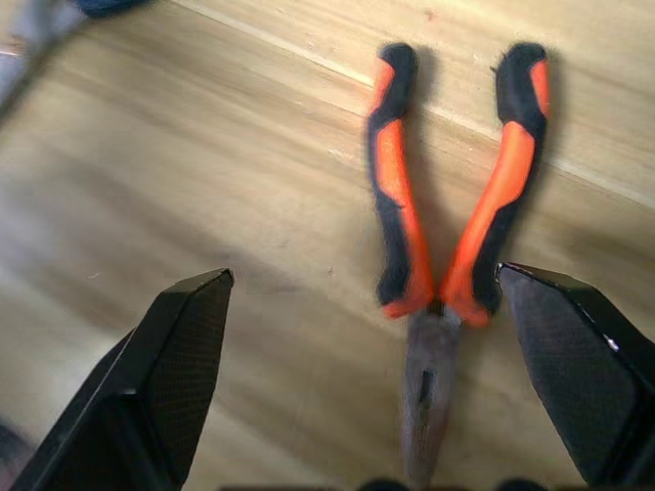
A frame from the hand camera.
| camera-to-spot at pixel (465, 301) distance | 130 mm |
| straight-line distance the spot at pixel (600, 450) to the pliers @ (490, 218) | 79 mm |
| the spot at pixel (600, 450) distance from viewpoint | 67 mm |
